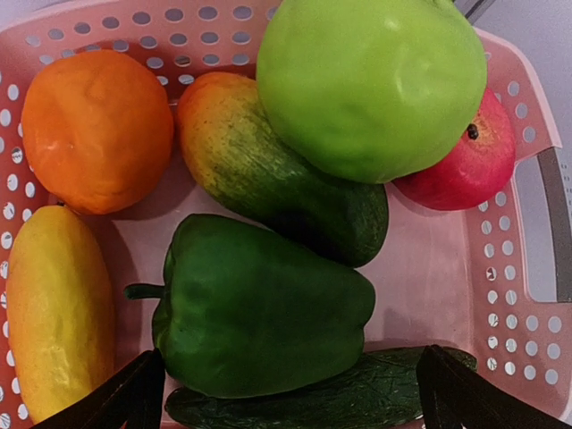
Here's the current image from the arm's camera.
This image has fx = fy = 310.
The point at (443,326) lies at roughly one hundred sixty-eight millimetres from the camera.
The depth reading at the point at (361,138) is eighty-one millimetres.
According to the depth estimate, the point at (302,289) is one hundred two millimetres from the camera.
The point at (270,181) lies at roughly one hundred fifteen millimetres from the camera.
